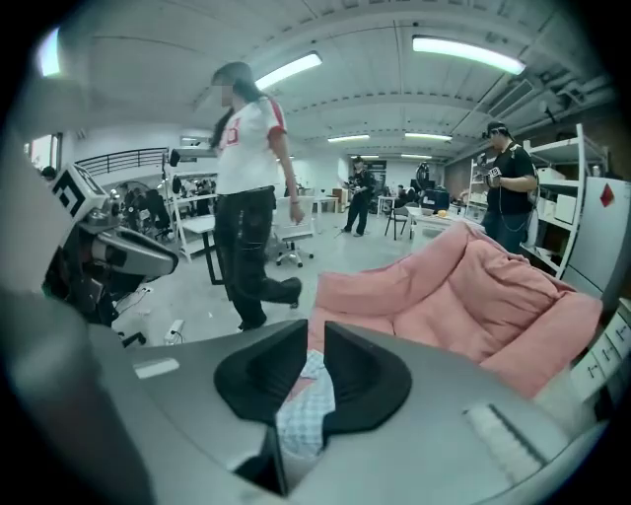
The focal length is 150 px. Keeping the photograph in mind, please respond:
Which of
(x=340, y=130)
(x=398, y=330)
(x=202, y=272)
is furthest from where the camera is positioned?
(x=340, y=130)

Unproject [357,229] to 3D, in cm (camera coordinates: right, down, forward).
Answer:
(81.1, -40.8, 314.0)

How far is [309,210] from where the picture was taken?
1.779m

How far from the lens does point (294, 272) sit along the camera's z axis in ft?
5.907

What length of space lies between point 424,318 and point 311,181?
5.503 m

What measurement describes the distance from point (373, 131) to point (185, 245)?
17.914ft

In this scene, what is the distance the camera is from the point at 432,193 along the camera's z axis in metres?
1.141

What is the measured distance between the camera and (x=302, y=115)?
293.6cm

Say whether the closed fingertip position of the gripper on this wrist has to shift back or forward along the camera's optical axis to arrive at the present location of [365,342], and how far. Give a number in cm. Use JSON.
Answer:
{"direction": "back", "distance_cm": 3.7}

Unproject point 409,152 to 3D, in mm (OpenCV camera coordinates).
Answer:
(3194, -3411, 4279)

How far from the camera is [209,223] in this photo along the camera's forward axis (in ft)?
3.818

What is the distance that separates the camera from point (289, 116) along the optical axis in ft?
9.623

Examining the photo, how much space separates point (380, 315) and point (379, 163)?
571.6 cm

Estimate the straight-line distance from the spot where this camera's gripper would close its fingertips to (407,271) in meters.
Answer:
0.604

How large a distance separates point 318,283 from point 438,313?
0.502 metres

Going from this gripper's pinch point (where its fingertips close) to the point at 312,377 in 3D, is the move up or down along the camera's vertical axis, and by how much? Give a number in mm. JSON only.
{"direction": "down", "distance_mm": 351}

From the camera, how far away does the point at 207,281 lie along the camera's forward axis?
1.538 meters

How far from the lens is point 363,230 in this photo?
3131mm

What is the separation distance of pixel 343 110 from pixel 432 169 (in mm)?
3820

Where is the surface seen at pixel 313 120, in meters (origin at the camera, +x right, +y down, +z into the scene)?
(-0.179, -3.360, 3.214)

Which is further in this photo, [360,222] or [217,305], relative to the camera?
[360,222]

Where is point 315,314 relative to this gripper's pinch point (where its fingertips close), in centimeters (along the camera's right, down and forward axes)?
(-1.0, 24.1, 52.4)

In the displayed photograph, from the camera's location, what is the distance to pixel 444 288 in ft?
1.532

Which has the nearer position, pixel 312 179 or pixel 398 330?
pixel 398 330

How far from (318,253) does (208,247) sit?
149.2 cm

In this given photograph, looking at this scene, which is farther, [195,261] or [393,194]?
[393,194]

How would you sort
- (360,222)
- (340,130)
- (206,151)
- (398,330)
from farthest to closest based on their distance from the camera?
1. (340,130)
2. (360,222)
3. (206,151)
4. (398,330)
